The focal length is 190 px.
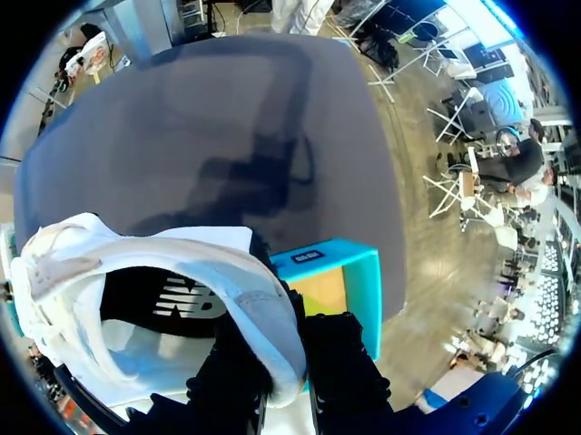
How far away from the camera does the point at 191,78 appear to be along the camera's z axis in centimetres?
33.2

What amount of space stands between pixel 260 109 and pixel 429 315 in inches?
109.09

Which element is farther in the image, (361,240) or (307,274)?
(361,240)

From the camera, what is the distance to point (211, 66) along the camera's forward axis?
341 millimetres

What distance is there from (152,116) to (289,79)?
355 mm

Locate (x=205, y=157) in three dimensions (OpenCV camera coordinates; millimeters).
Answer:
(-175, -137, 363)

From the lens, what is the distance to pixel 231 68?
0.356 m

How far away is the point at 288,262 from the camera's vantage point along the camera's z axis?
34.2 centimetres

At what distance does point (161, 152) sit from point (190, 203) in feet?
0.458

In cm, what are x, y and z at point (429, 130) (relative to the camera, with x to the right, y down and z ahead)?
(162.4, -105.0, 157.8)

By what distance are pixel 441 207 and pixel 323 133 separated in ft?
6.543

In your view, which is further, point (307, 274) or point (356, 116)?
point (356, 116)

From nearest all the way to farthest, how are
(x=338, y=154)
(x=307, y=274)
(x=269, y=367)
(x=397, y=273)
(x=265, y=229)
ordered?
(x=269, y=367), (x=307, y=274), (x=265, y=229), (x=338, y=154), (x=397, y=273)

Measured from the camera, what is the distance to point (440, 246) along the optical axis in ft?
5.547

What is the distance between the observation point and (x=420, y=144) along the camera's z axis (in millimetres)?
1526

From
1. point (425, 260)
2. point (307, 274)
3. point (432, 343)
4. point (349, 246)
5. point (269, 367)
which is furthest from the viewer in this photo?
point (432, 343)

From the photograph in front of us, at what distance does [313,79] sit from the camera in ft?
1.352

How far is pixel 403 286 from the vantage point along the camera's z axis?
1.726 ft

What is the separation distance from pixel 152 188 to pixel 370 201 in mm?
525

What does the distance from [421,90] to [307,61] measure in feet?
7.751

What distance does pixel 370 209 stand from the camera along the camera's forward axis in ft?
1.538

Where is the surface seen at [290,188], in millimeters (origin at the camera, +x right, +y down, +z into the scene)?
(5, -72, 413)

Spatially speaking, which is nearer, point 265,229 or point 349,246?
point 349,246
